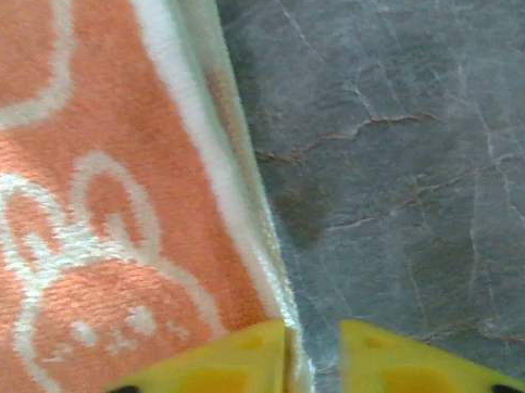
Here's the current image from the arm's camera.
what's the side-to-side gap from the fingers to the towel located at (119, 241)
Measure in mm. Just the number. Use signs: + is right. -45
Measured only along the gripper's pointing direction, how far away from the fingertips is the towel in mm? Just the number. 12
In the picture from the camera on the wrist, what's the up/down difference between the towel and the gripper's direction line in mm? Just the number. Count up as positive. 18
